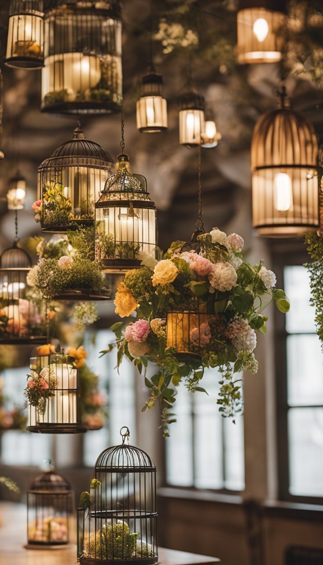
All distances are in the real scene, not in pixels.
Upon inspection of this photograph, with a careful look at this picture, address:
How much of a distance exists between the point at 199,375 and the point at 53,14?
7.57ft

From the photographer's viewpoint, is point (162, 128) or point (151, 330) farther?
point (162, 128)

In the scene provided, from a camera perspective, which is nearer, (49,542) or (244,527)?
(49,542)

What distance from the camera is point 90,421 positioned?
8.48 metres

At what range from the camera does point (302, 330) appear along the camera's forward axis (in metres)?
8.45

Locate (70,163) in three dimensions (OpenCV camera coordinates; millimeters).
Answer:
(-533, -697, 5743)

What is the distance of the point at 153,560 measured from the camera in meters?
5.56

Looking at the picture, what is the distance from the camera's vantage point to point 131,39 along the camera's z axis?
8363mm

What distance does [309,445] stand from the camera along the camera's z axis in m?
8.33

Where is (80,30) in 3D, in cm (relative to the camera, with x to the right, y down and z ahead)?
(-48, -150, 584)

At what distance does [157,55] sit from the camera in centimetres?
849

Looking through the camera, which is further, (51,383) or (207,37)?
(207,37)

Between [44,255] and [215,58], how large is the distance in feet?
9.79

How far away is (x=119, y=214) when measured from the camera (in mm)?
5227

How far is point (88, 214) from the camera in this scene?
5625 millimetres

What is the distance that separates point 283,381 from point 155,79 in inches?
126

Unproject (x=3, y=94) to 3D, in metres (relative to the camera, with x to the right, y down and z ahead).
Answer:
(-1.54, -1.83, 9.51)

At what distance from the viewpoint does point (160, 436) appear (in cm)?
1022

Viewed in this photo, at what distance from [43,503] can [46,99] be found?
291 cm

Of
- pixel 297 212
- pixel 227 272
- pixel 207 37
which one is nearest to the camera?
pixel 297 212

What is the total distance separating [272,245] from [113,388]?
334cm

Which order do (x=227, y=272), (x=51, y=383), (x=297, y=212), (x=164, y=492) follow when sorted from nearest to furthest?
1. (x=297, y=212)
2. (x=227, y=272)
3. (x=51, y=383)
4. (x=164, y=492)

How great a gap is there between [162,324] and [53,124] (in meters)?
5.74
